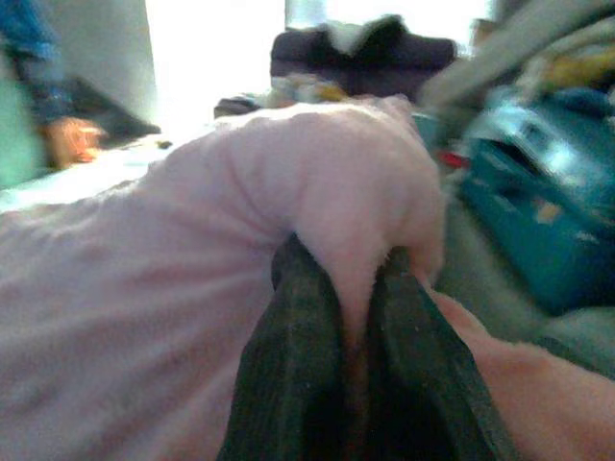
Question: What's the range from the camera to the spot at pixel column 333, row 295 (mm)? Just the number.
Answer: 69

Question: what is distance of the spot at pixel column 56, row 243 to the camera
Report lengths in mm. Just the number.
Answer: 120

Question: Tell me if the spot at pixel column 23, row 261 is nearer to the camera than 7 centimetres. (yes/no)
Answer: No

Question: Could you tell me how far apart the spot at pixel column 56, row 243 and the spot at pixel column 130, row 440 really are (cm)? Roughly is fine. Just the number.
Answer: 7

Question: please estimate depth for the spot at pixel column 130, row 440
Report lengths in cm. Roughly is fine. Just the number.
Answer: 8

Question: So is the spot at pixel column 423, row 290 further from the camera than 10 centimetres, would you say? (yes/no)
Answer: No

